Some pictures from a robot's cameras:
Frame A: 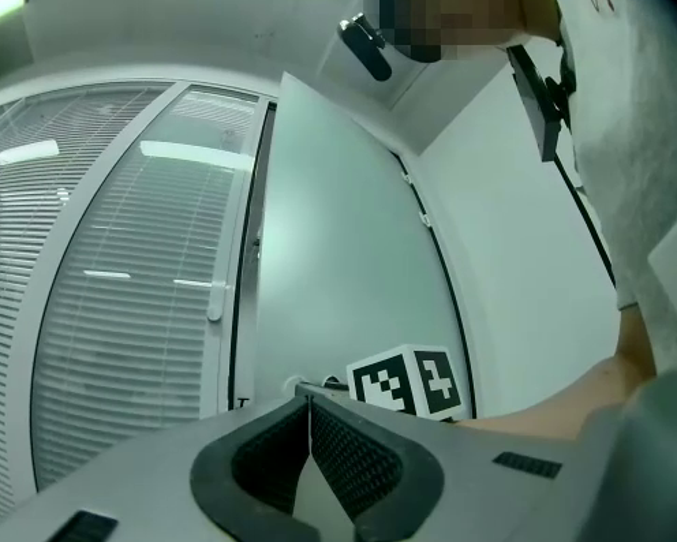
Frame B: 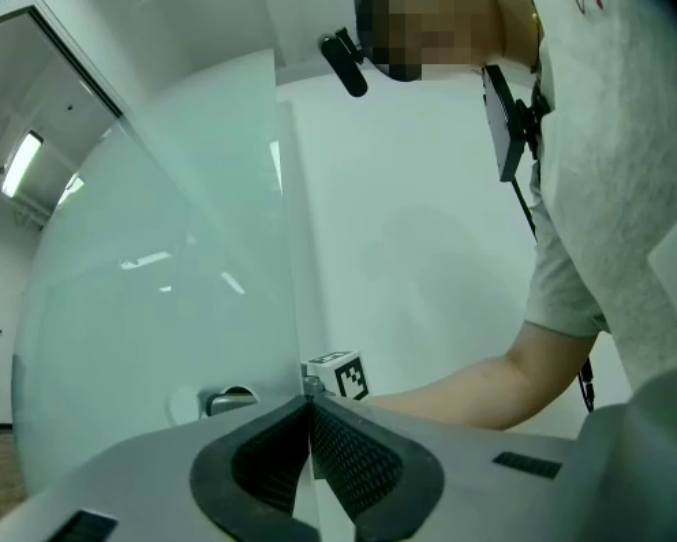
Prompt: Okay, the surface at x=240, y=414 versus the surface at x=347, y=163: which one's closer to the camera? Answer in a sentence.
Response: The surface at x=240, y=414 is closer to the camera.

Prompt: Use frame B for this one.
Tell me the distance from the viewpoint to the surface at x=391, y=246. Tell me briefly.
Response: About 52.4 centimeters from the camera.

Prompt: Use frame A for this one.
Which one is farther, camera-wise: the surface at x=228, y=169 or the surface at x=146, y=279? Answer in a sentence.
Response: It would be the surface at x=228, y=169.

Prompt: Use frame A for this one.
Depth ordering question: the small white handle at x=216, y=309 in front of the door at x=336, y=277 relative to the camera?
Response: yes

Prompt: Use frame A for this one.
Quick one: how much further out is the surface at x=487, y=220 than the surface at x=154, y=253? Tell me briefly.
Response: Roughly 63.8 centimeters.

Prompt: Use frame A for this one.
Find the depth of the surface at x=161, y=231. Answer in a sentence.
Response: That's 38.0 centimeters.

